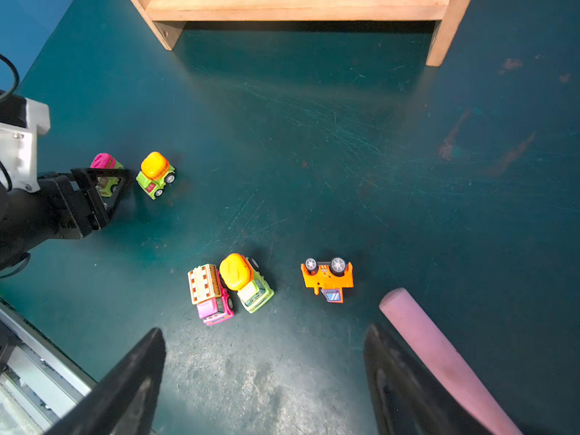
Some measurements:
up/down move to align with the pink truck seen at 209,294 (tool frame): down 87 mm
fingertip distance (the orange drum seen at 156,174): 249 mm
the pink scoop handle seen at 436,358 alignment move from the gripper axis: right 127 mm, down 83 mm
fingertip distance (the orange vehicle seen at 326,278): 129 mm
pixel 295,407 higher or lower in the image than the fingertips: lower
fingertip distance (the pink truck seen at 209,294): 142 mm
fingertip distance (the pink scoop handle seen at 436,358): 157 mm
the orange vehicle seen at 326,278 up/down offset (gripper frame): down 62 mm
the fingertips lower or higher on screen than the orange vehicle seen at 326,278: lower
